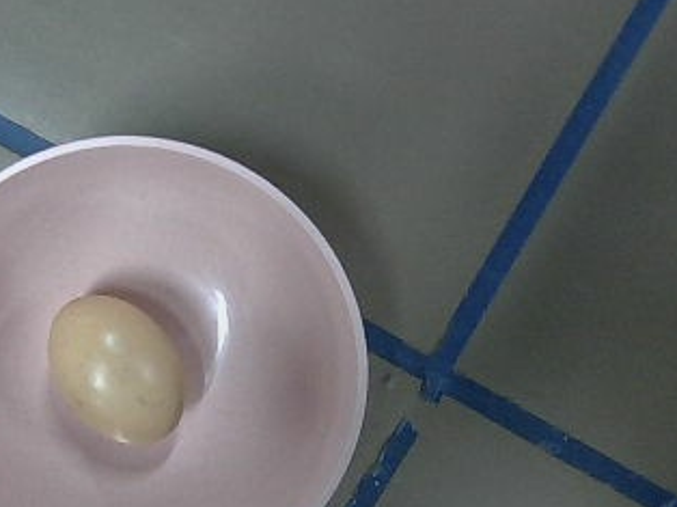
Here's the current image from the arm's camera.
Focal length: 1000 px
Which way should the camera pan to bring the pink bowl @ column 158, row 223 to the centre of the view, left or right? -> Left.
If you rescaled a life-size picture of the egg @ column 115, row 363 to the real size of the pink bowl @ column 158, row 223, would it get smaller? -> No.
Which half of the photo would you search to find the part of the pink bowl @ column 158, row 223, left or right? -> Left.
